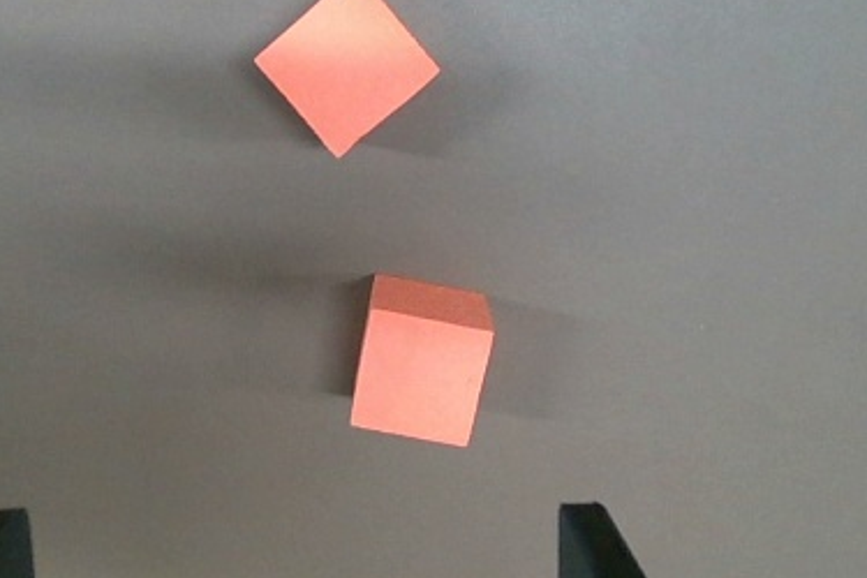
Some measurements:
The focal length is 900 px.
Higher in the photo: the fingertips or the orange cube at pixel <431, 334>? In the photo, the orange cube at pixel <431, 334> appears higher than the fingertips.
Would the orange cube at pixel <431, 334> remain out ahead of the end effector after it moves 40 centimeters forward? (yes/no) no
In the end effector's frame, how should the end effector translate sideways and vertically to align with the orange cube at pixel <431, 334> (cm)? Move 4.9 centimeters to the right and 3.7 centimeters down.
